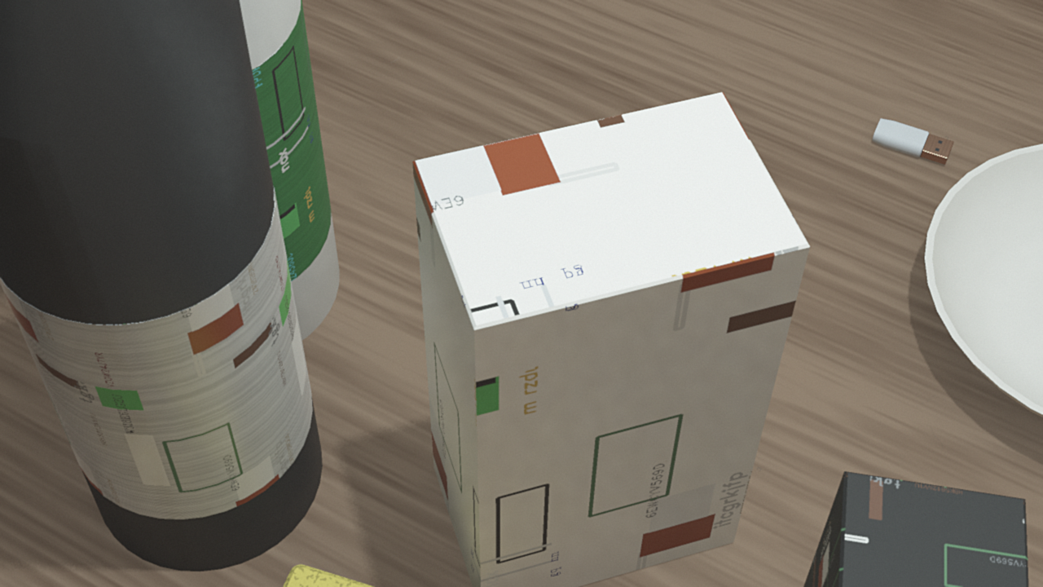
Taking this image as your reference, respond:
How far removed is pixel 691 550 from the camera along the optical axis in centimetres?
55.7

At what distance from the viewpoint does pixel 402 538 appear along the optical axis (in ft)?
1.85

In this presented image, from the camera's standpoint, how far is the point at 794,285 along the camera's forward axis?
0.44 m

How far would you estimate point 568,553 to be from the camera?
527 mm

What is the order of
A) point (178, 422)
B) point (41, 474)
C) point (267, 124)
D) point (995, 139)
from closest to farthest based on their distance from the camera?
point (178, 422), point (267, 124), point (41, 474), point (995, 139)

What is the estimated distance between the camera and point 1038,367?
2.002 ft

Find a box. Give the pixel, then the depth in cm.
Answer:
(602, 338), 42.7 cm

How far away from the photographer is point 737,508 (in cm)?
54.1

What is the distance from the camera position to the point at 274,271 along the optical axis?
46.7cm

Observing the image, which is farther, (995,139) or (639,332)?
(995,139)

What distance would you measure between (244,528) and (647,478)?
15.0cm

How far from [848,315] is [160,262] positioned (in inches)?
12.72

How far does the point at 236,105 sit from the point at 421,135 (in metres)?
0.29

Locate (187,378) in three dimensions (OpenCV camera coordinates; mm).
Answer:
(-104, 26, 459)

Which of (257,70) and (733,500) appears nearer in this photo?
(257,70)

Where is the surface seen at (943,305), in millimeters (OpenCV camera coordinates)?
(170, 5, 598)

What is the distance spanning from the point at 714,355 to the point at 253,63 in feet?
0.60

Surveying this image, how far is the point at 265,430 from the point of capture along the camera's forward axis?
506mm
